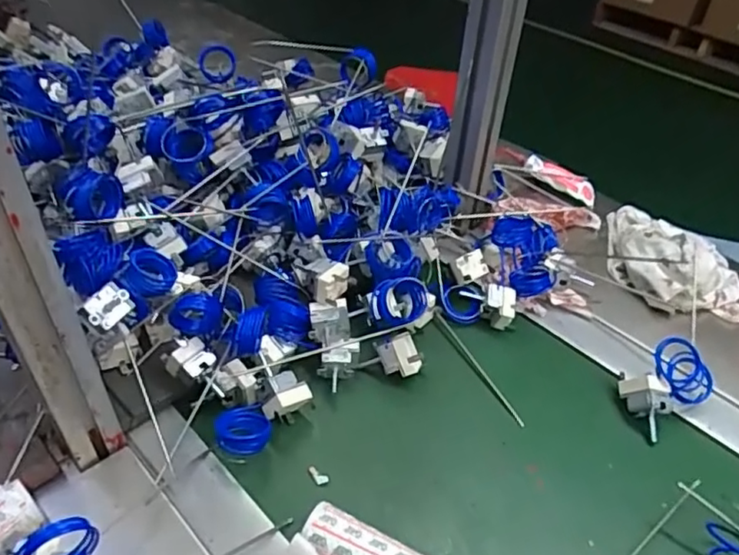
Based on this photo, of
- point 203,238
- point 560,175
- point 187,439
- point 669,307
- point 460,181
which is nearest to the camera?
point 187,439

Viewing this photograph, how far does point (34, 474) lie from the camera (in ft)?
1.55

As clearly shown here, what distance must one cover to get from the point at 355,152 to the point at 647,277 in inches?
13.53

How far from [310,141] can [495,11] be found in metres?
0.23

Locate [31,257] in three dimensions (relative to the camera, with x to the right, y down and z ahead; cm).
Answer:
(-20.5, -1.2, 37.3)

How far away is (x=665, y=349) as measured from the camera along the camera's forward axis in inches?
22.51

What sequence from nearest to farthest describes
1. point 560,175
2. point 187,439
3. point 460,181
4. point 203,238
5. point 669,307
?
point 187,439 → point 203,238 → point 669,307 → point 460,181 → point 560,175

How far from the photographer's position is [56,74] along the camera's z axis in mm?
690

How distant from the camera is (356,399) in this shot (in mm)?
564

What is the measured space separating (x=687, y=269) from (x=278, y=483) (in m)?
0.48

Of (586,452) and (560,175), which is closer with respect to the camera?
(586,452)

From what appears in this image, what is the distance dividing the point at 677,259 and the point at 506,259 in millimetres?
182

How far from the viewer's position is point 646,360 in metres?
0.60

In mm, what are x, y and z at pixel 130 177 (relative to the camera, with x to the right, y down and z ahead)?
(-223, -93, 575)

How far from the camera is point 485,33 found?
2.004ft

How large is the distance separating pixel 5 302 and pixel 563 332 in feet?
1.67

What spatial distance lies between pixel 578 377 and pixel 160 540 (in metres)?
0.41

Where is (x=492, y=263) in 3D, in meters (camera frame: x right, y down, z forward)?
(0.135, -0.016, 0.682)

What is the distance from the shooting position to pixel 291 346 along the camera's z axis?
575 millimetres

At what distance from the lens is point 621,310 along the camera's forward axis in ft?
2.20

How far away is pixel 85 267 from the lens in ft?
1.66

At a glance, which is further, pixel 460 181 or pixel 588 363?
pixel 460 181

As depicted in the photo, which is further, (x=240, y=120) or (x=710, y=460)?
(x=240, y=120)
